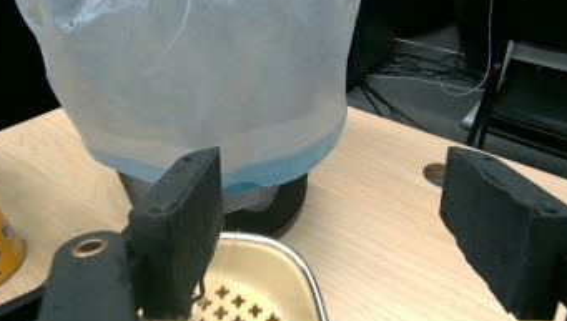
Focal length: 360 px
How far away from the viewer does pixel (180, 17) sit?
17.7 cm from the camera.
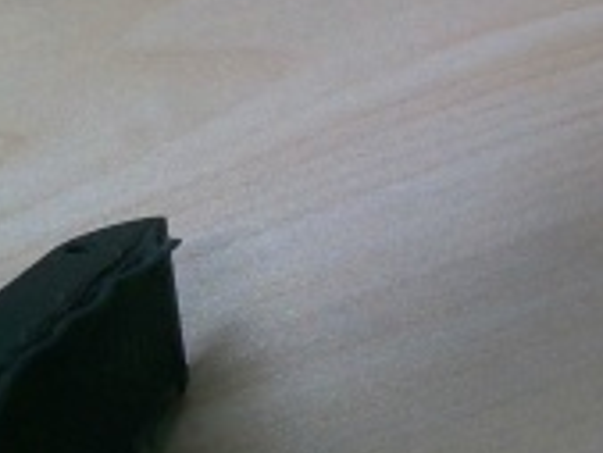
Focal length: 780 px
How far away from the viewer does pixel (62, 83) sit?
13.4 cm from the camera.
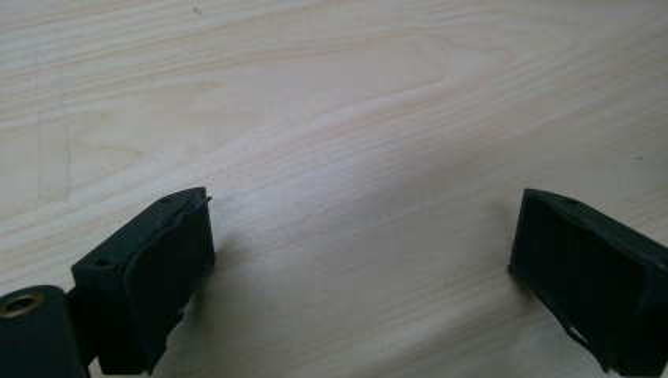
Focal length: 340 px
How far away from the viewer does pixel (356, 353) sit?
9.1 cm from the camera.
